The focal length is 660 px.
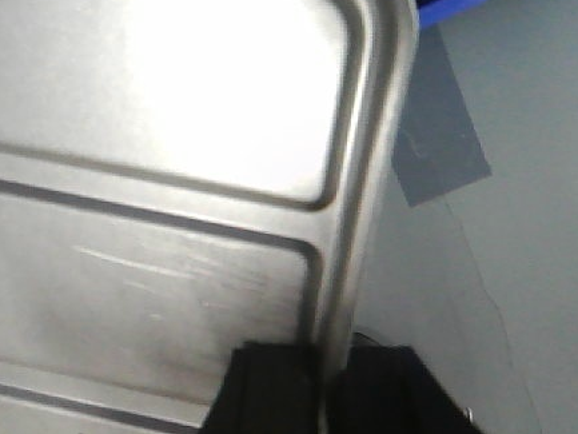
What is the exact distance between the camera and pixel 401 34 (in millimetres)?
106

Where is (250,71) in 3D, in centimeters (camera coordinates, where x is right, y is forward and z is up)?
(-0.7, 11.3, 2.5)

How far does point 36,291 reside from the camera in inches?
5.31

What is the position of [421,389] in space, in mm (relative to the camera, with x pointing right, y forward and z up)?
(19, 94, -25)

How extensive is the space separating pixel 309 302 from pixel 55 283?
0.169 ft

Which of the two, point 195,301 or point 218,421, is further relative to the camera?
point 195,301

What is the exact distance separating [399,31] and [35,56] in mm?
63

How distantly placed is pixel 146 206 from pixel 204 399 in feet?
0.137

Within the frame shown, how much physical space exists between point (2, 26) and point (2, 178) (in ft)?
0.092

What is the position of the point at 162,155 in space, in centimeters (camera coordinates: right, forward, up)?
(-2.3, 12.0, 1.1)

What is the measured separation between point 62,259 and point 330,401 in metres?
0.060

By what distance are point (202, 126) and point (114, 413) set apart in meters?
0.066

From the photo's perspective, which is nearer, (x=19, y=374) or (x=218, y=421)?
(x=218, y=421)

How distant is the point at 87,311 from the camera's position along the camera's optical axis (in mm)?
134

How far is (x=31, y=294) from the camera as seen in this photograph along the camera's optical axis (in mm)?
135

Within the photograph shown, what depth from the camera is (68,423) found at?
0.144 m

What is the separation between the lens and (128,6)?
114mm

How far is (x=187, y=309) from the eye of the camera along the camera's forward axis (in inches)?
5.14

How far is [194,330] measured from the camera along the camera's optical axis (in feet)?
0.433

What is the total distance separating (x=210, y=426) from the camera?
0.089m
